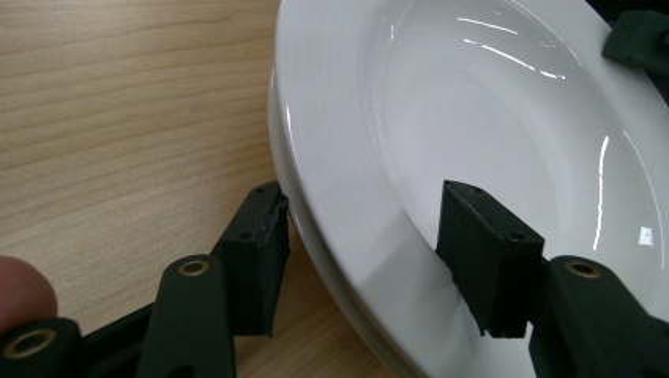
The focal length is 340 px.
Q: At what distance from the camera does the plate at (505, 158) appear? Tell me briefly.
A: 6.7 inches from the camera.
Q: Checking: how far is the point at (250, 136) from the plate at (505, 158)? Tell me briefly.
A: Estimated: 4.9 inches.
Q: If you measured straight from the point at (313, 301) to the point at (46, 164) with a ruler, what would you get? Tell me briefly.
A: Around 3.8 inches, point to point.
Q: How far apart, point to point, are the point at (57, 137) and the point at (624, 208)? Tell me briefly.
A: About 9.7 inches.
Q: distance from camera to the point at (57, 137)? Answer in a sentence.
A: I'd estimate 4.4 inches.
